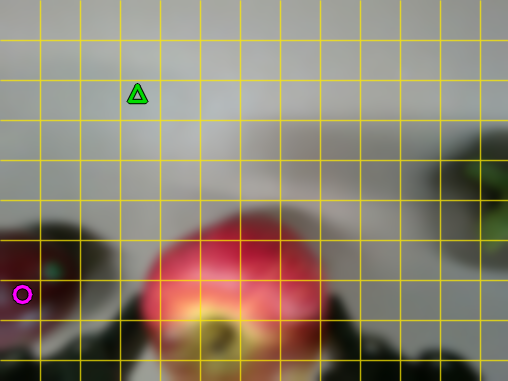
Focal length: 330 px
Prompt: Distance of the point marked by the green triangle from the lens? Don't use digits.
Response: seven inches

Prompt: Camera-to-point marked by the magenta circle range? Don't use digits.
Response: six inches

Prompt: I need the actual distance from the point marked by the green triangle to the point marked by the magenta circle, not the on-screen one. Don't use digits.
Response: four inches

